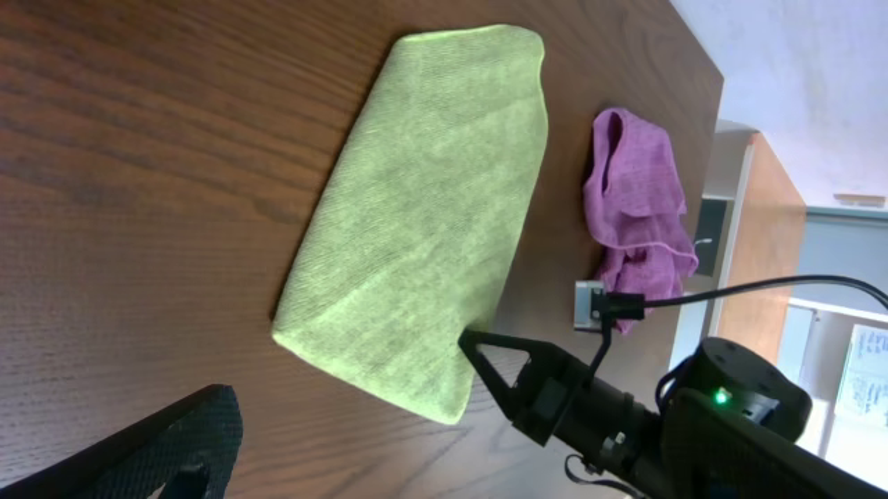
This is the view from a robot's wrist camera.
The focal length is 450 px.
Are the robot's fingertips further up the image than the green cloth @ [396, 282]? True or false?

False.

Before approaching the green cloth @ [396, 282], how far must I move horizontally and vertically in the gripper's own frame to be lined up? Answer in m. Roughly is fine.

The gripper should go 0.04 m left and 0.09 m down.

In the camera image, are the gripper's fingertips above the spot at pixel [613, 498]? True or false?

True.

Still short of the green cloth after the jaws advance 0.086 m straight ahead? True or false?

True

